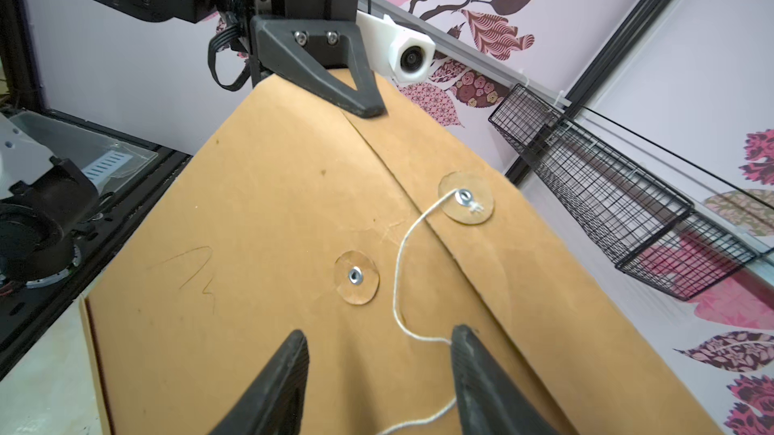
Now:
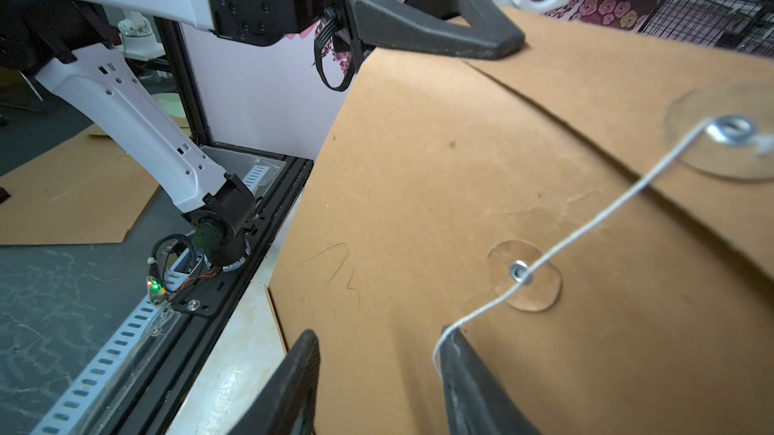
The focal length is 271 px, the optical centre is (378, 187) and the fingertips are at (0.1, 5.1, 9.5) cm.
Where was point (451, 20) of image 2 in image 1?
[338, 74]
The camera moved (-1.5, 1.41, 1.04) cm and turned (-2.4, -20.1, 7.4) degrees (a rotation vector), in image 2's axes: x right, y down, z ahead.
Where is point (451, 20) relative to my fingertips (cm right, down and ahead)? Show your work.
Same point in image 1: (338, 74)
Lens distortion: small
Without the rotation = (338, 74) rotated by (2.4, 20.1, -7.4) degrees = (419, 60)
Shift in y = 60 - 20 = 40 px
Pixels from centre = 60 - 187 = -127 px
Depth = (focal length * move down - pixels from centre * move ahead) / shift = (271 * 1.41 - (-127) * 1.04) / 40 = (382.11 - (-132.08)) / 40 = 514.19 / 40 = 12.9 cm
Right of the camera: about 3.4 cm
Down from the camera: about -7.5 cm
From the fingertips = (right, down, depth) - fingertips = (3.4, -7.5, 12.9) - (0.1, 5.1, 9.5) = (3.3, -12.6, 3.4) cm
If I closed now, would that point be between the fingertips? no
